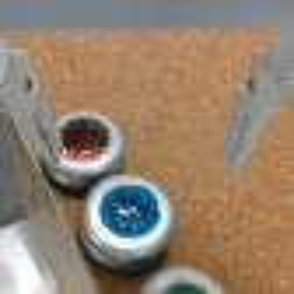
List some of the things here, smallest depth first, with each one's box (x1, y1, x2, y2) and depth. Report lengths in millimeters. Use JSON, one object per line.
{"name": "silver jar with blue top", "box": [80, 175, 175, 273], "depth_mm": 258}
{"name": "silver jar with red top", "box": [42, 112, 126, 192], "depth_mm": 300}

